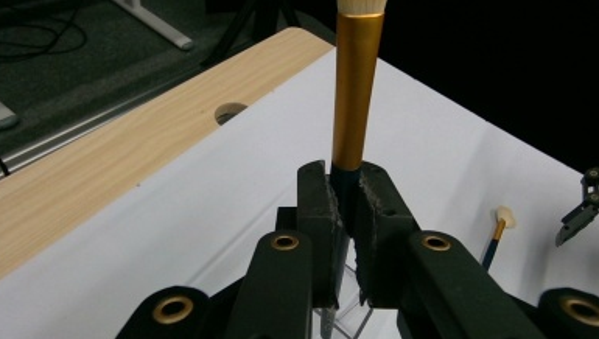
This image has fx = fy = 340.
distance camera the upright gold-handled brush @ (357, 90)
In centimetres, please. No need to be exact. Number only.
8
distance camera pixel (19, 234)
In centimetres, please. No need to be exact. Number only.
29
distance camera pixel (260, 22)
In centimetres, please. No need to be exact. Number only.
156
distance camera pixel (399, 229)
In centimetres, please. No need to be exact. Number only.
8
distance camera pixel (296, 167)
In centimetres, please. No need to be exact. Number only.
36
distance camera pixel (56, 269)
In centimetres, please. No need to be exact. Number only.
26
